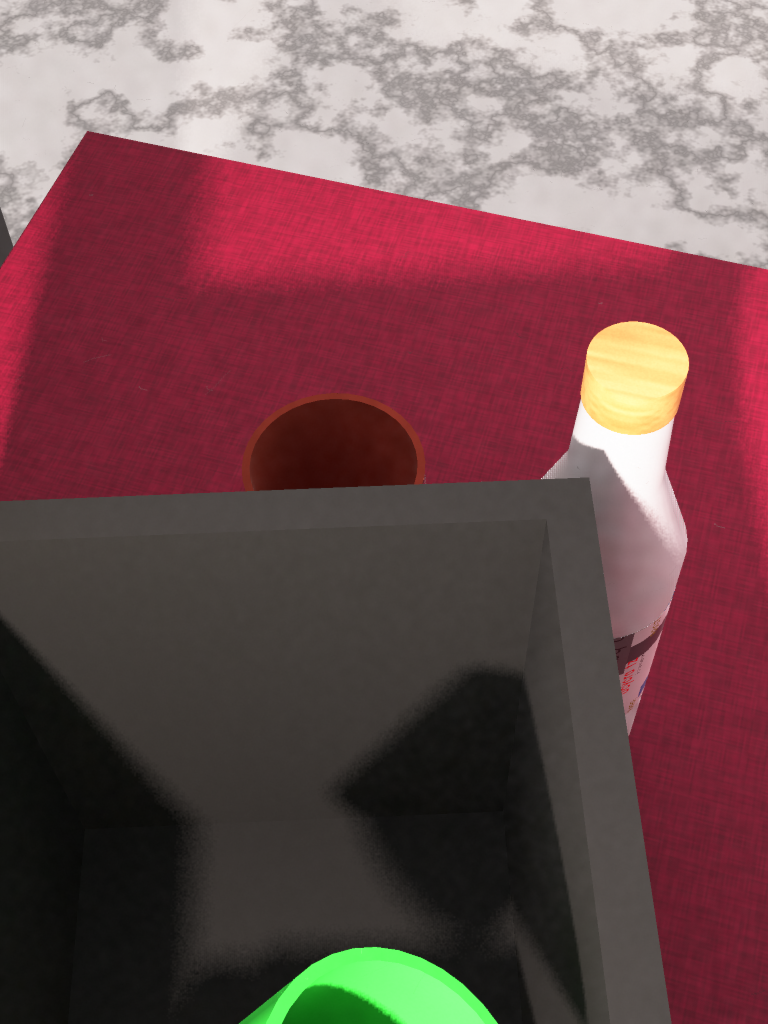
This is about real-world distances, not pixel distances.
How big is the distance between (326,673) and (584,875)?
0.465ft

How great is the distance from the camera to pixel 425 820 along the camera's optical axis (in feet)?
1.85

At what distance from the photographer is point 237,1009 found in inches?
20.59

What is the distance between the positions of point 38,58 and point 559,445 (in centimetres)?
157.0

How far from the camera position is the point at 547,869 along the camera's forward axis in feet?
1.37

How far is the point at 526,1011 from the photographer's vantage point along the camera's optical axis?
501 millimetres

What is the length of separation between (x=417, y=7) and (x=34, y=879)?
1801mm

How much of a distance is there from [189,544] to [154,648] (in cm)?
6.3

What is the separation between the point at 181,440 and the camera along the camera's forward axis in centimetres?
68.0

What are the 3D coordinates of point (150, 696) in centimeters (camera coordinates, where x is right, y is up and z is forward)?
(-8.0, -6.3, 46.7)

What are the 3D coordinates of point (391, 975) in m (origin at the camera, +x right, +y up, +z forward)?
(0.002, -0.104, 0.308)

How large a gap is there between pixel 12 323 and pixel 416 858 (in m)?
0.36

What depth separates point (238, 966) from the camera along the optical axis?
53.2 cm

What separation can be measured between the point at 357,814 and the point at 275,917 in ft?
0.17

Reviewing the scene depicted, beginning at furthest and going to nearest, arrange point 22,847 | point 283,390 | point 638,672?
point 283,390 → point 638,672 → point 22,847

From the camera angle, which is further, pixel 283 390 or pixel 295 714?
pixel 283 390

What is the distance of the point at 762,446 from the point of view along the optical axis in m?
0.67

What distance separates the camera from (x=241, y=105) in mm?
1924

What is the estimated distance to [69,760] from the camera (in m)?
0.51

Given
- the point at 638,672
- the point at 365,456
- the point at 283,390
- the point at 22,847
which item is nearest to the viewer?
the point at 22,847

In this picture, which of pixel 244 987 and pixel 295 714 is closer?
pixel 295 714

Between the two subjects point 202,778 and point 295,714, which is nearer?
point 295,714

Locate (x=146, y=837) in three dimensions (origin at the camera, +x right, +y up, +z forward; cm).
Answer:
(-9.7, -13.3, 56.2)
